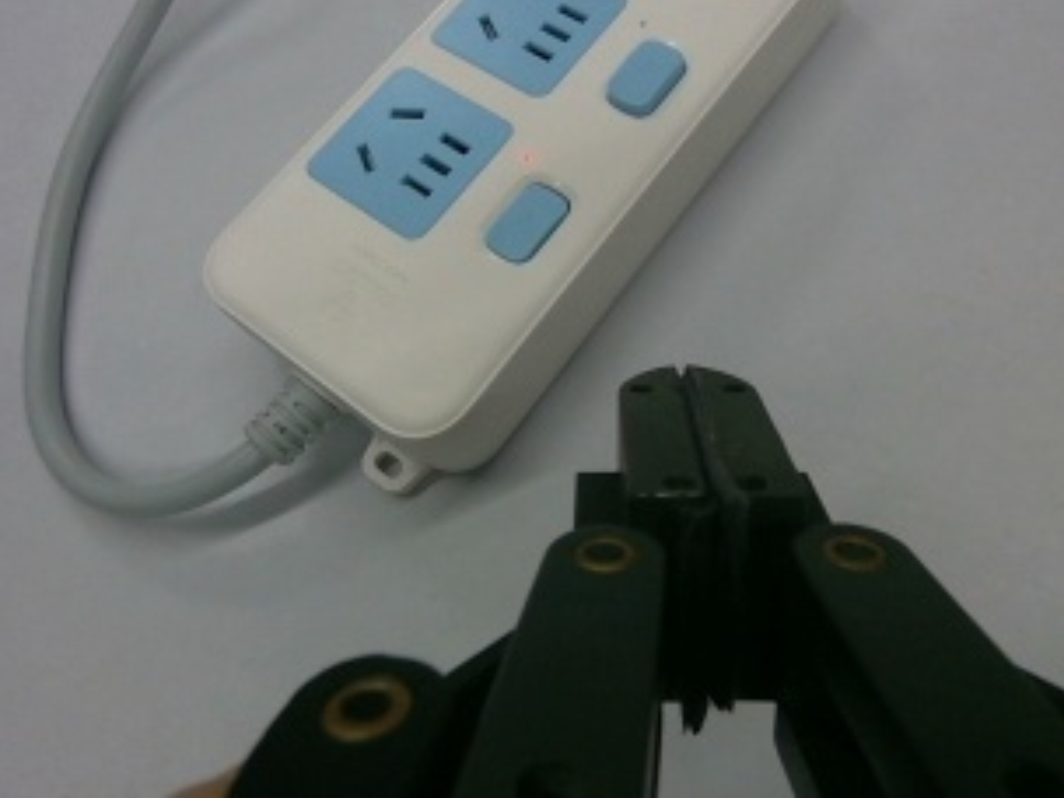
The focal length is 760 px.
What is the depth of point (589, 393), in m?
0.172
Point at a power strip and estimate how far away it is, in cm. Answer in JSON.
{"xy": [425, 264], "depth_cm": 15.4}
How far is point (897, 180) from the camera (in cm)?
18.4
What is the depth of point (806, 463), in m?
0.162
